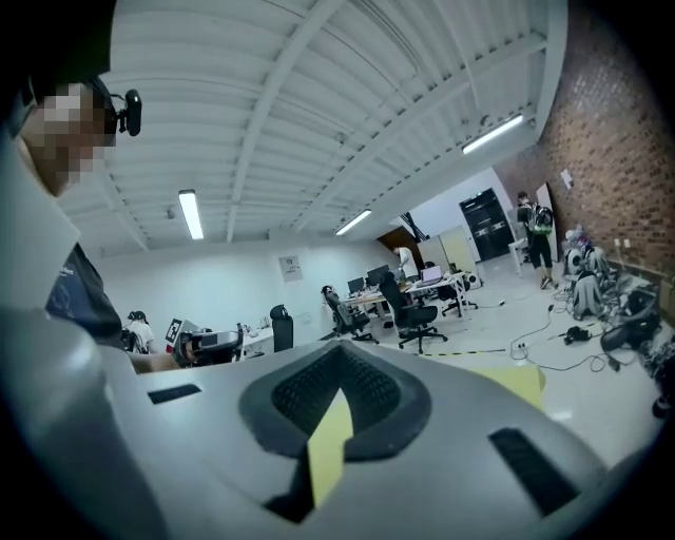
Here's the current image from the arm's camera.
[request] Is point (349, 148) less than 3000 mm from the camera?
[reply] Yep
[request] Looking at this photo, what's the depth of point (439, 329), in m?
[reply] Point (439, 329) sits about 2.205 m away.
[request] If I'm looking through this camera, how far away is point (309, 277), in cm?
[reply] The camera is 402.9 cm from point (309, 277).
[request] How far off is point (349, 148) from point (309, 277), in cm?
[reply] Best guess: 299.6 cm.
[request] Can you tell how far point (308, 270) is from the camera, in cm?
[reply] Looks like 407.1 cm.
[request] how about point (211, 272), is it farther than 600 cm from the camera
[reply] Nope
